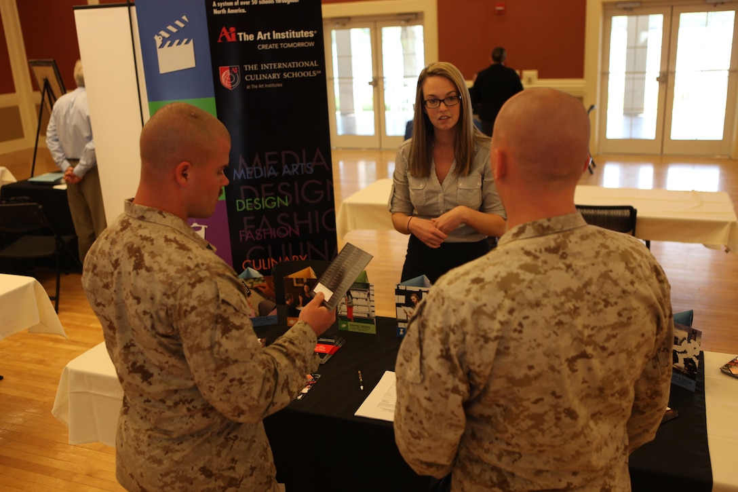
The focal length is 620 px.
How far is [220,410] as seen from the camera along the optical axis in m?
1.36

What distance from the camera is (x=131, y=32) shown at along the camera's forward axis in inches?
119

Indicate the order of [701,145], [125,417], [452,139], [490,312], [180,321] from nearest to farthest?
1. [490,312]
2. [180,321]
3. [125,417]
4. [452,139]
5. [701,145]

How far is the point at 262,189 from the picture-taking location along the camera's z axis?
118 inches

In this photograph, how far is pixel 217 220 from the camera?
2.99m

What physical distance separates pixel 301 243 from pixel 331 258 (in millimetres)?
197

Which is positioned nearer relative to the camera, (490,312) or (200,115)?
(490,312)

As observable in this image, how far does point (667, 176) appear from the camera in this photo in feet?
26.4

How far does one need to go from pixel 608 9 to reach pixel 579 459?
9625mm

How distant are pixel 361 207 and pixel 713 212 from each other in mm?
2317

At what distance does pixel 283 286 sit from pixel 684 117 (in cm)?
888

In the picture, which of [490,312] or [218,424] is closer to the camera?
[490,312]

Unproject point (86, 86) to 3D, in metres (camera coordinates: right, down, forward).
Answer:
(-1.54, -0.87, 3.37)

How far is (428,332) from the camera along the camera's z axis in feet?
3.61

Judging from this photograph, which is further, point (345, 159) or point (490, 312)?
point (345, 159)

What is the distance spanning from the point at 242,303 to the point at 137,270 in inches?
9.3

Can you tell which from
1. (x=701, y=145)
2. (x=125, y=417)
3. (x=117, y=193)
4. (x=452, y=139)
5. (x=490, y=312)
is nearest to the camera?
(x=490, y=312)

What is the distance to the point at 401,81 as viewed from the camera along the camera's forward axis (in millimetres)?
11039

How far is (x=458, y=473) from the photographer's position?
49.3 inches

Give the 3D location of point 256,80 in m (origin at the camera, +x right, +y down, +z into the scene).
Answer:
(-0.52, -0.76, 2.86)

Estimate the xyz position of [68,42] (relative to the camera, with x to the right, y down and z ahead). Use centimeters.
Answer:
(-597, -404, 1228)

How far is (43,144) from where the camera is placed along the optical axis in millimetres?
13172

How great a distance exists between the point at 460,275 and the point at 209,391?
2.01 feet
